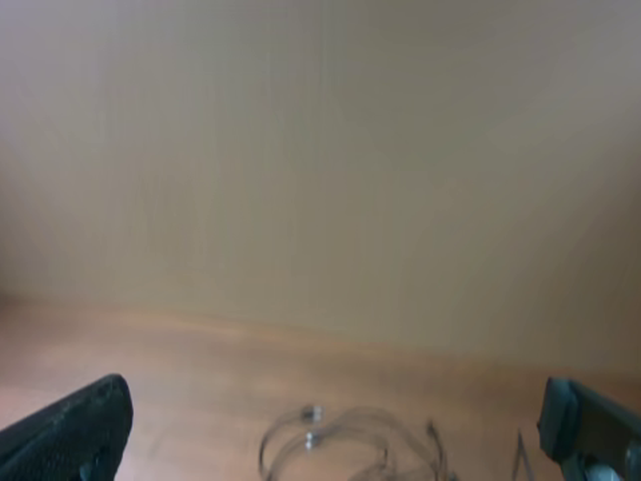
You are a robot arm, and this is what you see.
Which has the lower depth value, the point at x=102, y=20 or the point at x=194, y=241? Tell me briefly.
The point at x=102, y=20, by the look of it.
How far does the point at x=410, y=88 lie from the point of view of this shot? Tell me briefly.
Depth: 25.7 in.
From where this photo was taken, how far away is the point at x=239, y=357? Tell me briefly.
Roughly 33.3 in.
camera to the point at x=64, y=291 distance pls
Tell me briefly.
40.5 in, roughly.
What is the distance between the camera and the point at x=326, y=171? Answer in a sentence.
Its depth is about 29.2 in.
Find the distance between the point at x=198, y=458 and the camera. Tell me briefly.
Roughly 25.0 in from the viewpoint.
Kindly provide the distance between the point at x=410, y=88 and the point at x=64, y=291. Answer in a sentence.
I get 35.0 in.
Measure how far the point at x=239, y=357 and the point at x=194, y=241 are from each other. Tell me briefly.
Best guess: 9.6 in.
